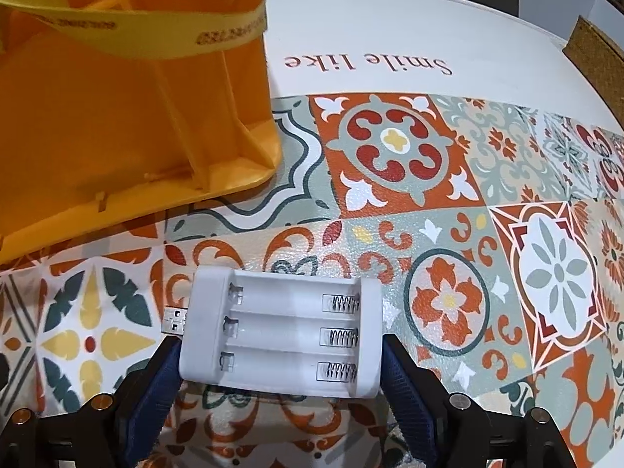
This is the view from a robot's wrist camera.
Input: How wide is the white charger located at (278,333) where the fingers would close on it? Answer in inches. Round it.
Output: 2 inches
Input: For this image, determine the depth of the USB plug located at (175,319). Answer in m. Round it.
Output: 0.13 metres
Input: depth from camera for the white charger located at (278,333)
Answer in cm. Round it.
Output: 11 centimetres
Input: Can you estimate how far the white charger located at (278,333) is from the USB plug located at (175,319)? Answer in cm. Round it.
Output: 5 centimetres
